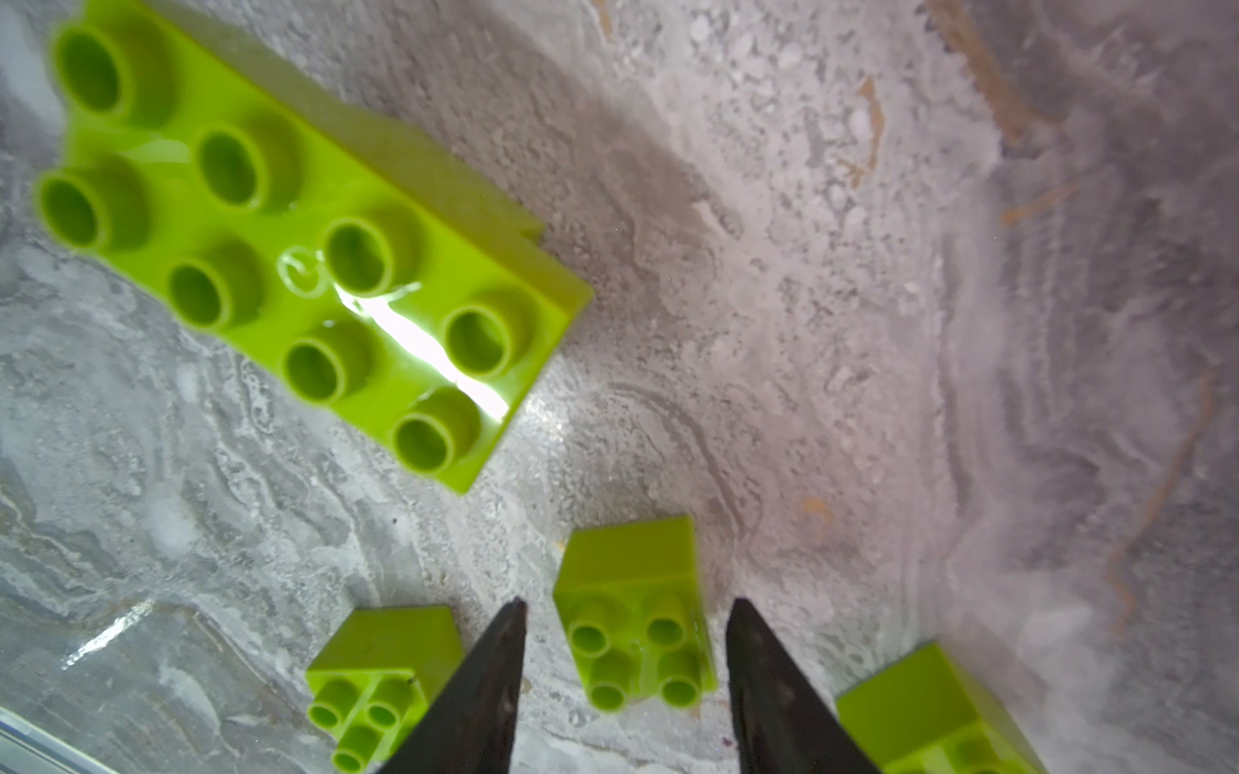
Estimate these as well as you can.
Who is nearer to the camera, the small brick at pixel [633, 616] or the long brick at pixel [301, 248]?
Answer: The long brick
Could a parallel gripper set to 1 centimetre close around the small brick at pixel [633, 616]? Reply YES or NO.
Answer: NO
